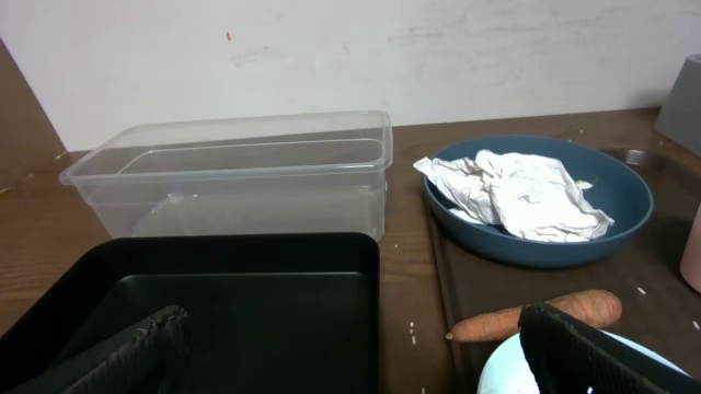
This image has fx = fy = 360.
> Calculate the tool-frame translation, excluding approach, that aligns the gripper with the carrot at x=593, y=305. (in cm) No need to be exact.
It's 17 cm right and 10 cm down in the gripper's frame.
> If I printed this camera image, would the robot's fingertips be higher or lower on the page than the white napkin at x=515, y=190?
The robot's fingertips are lower in the camera image.
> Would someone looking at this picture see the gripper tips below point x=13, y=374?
Nope.
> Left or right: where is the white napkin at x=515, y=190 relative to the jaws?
Right, I think.
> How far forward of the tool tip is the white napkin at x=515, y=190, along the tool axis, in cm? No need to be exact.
Still 23 cm.
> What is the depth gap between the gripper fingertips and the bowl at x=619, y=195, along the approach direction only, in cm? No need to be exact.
Something like 23 cm.
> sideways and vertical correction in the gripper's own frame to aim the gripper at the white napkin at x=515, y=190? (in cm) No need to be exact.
You'd move 15 cm right and 7 cm down.
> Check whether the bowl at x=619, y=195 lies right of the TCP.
yep
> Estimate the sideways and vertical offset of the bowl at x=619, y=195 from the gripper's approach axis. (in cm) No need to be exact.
To center the bowl at x=619, y=195 on the tool axis, the gripper moves 25 cm right and 7 cm down.
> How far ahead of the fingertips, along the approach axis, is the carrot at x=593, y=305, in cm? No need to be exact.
The carrot at x=593, y=305 is 12 cm ahead.
